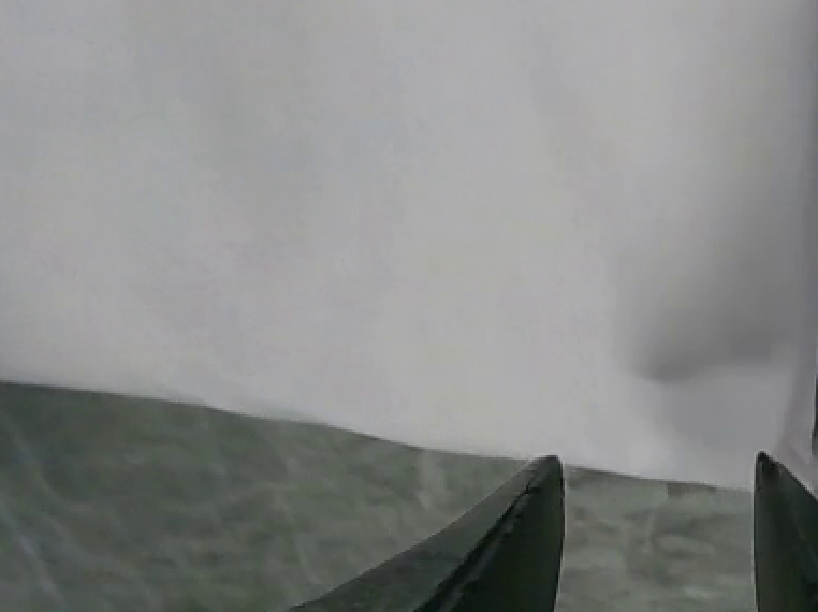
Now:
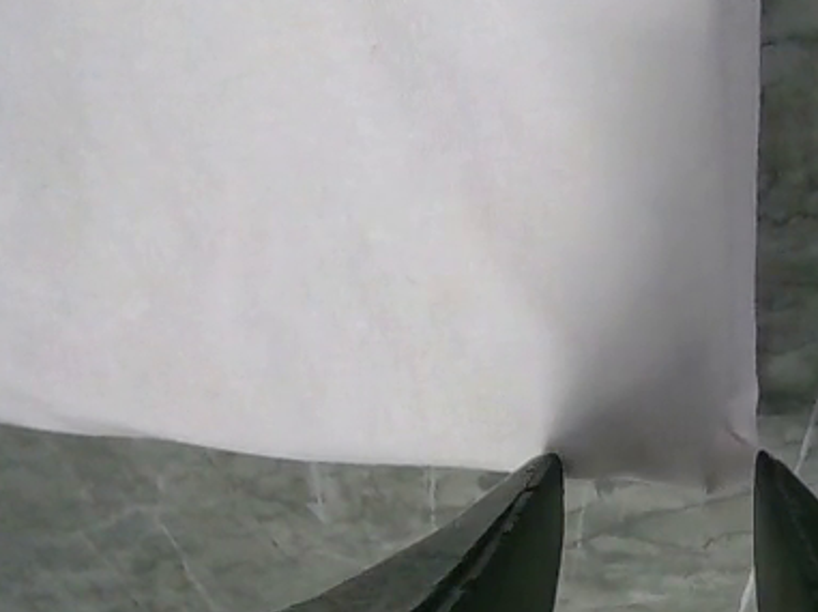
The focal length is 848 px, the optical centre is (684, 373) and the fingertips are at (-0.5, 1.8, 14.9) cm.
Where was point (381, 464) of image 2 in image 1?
[492, 458]
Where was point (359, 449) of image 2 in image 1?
[481, 443]
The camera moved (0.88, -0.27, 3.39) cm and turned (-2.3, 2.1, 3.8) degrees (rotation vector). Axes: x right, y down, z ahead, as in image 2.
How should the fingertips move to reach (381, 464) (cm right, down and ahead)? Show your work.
In image 1: (492, 458)
Lens distortion: small
Corrected for the turn = (492, 458) rotated by (2.3, -2.1, -3.8) degrees = (465, 438)
Disparity in x = 465 - 381 = 84 px
Pixels from centre = 465 - 684 = -219 px
Depth = (focal length · move right - pixels from centre · move ahead) / disparity = (848 · 0.88 - (-219) · 3.39) / 84 = (746.24 - (-742.41)) / 84 = 1488.65 / 84 = 17.7 cm
Right of the camera = (x - centre x) · depth / focal length = (381 - 684) · 17.7 / 848 = -6.3 cm
Down from the camera = (y - centre y) · depth / focal length = (464 - 373) · 17.7 / 848 = 1.9 cm
Offset = (right, down, depth) - fingertips = (-6.3, 1.9, 17.7) - (-0.5, 1.8, 14.9) = (-5.8, 0.1, 2.8) cm
Between the fingers? no
